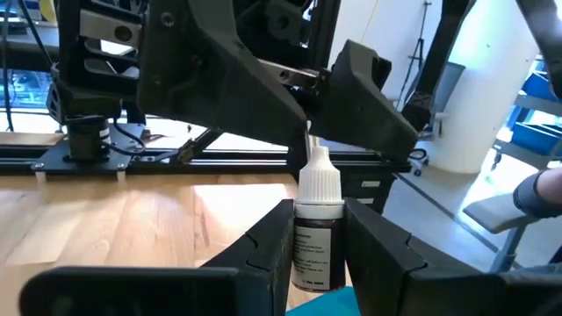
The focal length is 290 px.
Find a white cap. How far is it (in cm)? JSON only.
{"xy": [319, 178], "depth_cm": 10.0}
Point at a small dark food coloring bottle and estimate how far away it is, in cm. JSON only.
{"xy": [319, 254], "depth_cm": 9.3}
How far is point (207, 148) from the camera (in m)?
0.546
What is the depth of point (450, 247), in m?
1.879
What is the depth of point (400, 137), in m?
0.147
